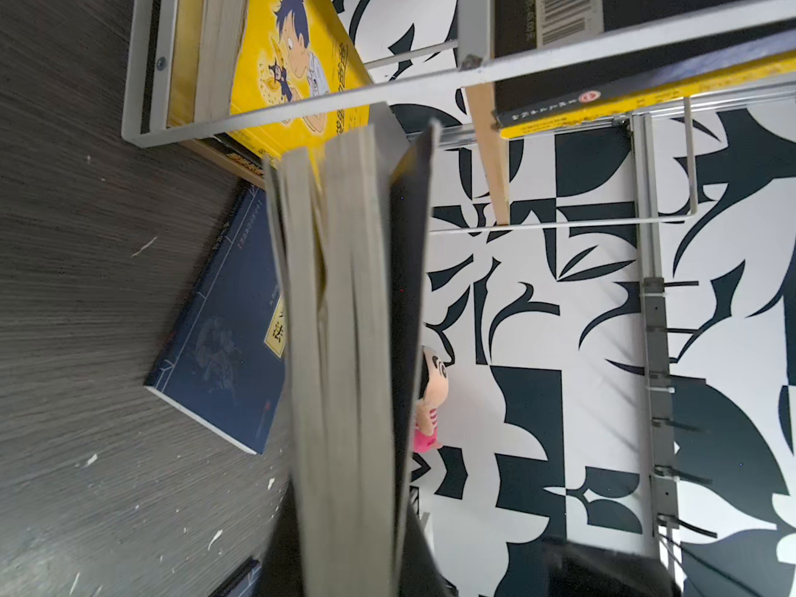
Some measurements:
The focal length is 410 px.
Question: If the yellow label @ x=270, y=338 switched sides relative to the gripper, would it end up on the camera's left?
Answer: No.

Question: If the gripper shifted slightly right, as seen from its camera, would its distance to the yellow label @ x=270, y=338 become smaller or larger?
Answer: Larger.

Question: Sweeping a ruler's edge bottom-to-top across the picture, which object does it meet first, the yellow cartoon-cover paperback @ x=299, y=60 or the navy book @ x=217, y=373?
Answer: The navy book.

